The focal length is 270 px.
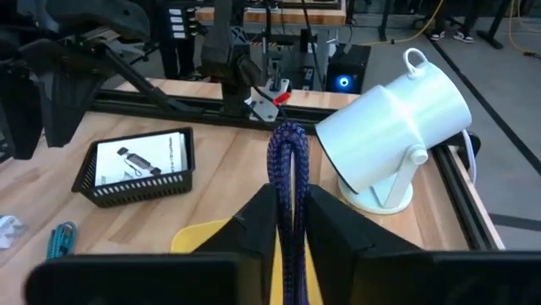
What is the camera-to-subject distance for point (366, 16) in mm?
4165

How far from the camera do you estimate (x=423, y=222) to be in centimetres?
35.9

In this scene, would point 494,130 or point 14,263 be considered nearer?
point 14,263

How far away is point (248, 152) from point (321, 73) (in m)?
1.372

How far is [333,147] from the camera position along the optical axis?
0.321m

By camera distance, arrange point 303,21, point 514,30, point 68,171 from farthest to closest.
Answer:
point 514,30 > point 303,21 > point 68,171

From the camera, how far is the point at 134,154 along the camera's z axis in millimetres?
396

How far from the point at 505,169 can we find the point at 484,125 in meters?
0.520

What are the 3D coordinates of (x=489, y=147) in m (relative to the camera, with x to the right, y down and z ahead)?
(1.521, -0.020, 1.871)

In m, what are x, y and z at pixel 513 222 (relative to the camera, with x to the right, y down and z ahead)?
(1.250, 0.365, 1.389)

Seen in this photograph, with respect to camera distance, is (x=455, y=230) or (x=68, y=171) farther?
(x=68, y=171)

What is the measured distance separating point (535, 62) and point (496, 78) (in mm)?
786

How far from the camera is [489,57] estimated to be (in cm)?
321.5

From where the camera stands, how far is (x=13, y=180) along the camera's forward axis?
0.436 meters

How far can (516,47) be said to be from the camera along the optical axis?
11.215 feet

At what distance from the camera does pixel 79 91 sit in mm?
226

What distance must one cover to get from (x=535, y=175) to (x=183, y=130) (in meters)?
2.133

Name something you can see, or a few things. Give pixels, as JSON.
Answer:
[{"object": "dark braided cable", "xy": [290, 195]}]
